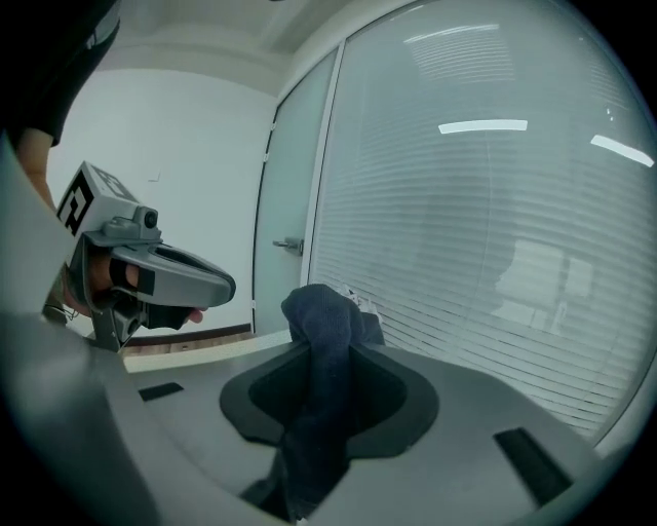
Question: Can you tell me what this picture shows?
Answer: A fisheye view of a gripper holding a dark cloth in a room with white walls and a large glass panel, while a person's hand holds another grey device on the left.

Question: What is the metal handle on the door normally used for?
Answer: It is used for opening and closing the door.

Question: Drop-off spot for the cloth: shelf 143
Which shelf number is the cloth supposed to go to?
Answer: The cloth should go to shelf 143.

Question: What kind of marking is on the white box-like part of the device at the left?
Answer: It has a black and white blocky square marker pattern.

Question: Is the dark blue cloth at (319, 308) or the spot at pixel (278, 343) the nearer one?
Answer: The dark blue cloth at (319, 308)

